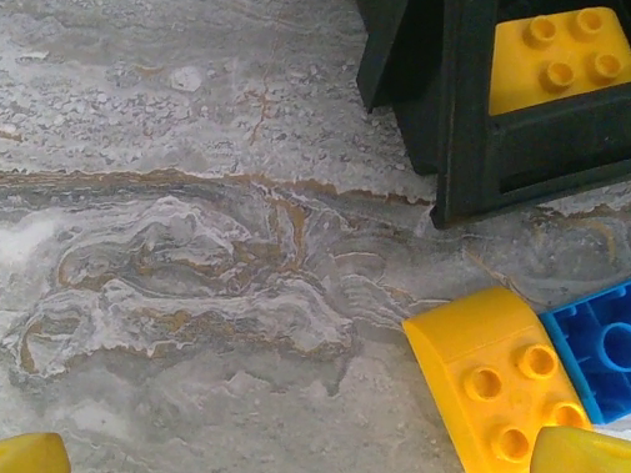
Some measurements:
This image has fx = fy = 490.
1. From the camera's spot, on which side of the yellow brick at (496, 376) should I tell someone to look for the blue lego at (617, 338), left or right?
right
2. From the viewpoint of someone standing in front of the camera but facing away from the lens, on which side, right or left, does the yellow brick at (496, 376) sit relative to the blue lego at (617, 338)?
left
